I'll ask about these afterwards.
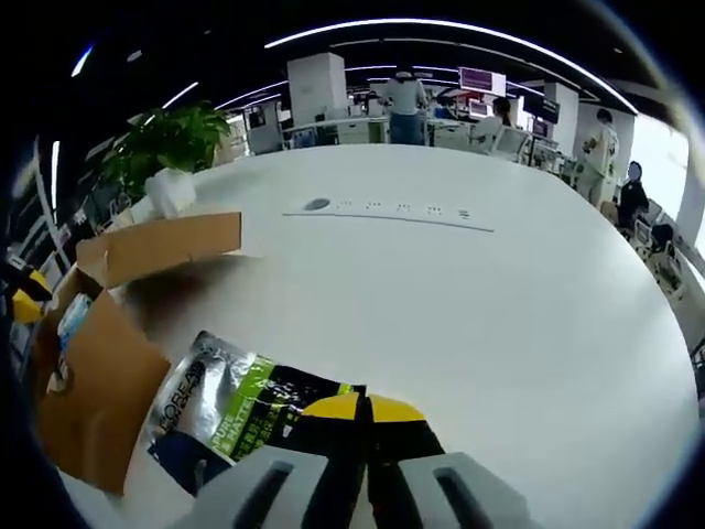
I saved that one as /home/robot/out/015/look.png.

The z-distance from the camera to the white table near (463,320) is 0.16 m.
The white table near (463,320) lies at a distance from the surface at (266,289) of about 0.17 m.
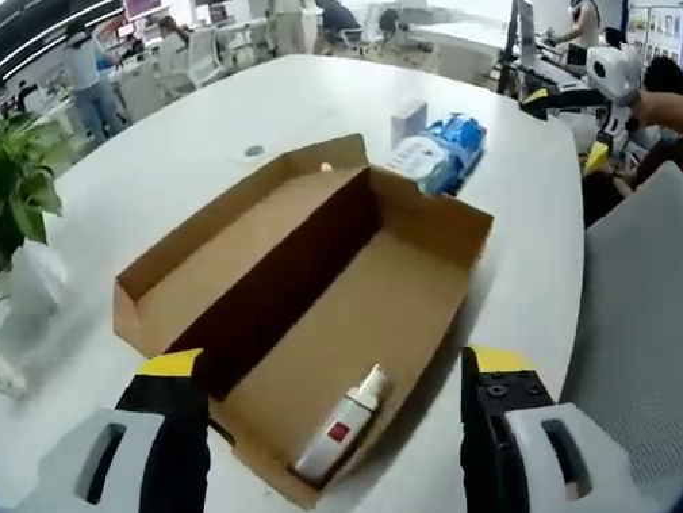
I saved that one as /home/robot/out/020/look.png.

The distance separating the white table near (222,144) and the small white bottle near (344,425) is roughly 0.56 m.
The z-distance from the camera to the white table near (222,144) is 0.53 m.
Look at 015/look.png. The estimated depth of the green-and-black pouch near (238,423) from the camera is 0.11 m.
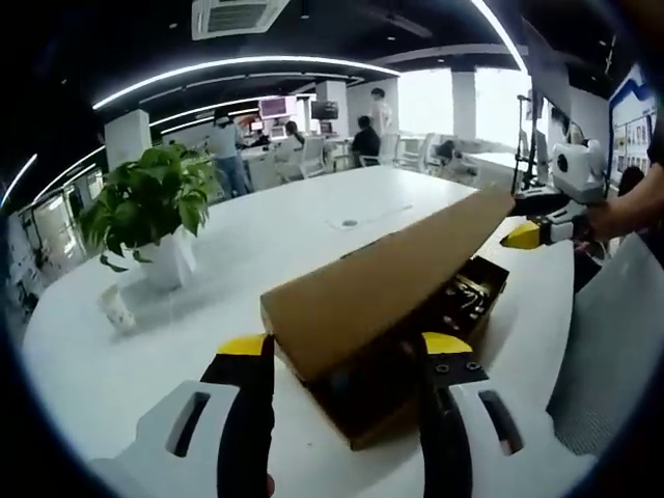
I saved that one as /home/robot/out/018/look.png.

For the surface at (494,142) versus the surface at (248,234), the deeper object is the surface at (494,142).
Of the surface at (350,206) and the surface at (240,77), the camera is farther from the surface at (240,77).
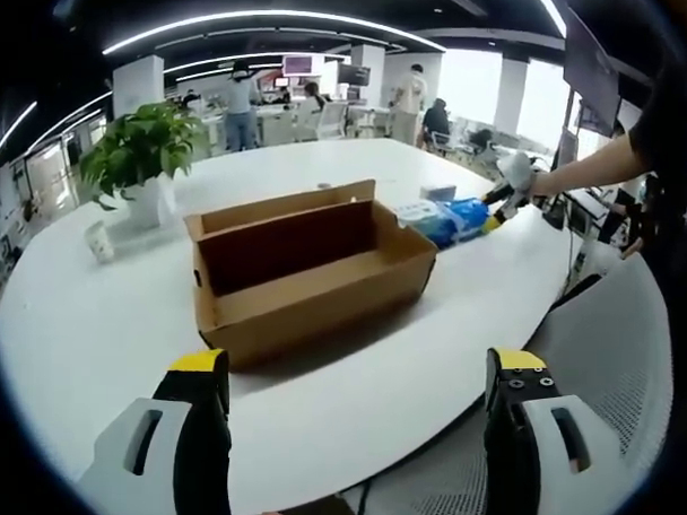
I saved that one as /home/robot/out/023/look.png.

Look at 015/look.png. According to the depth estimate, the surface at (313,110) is 3.82 m from the camera.
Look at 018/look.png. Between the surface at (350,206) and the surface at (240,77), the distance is 5.35 m.
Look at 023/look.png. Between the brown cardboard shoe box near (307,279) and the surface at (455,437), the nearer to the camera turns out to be the surface at (455,437).
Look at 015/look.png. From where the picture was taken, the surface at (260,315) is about 0.18 m away.
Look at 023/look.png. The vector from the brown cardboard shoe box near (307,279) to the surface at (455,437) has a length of 0.30 m.
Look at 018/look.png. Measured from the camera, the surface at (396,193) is 0.82 m away.
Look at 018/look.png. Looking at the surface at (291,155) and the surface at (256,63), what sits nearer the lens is the surface at (291,155).
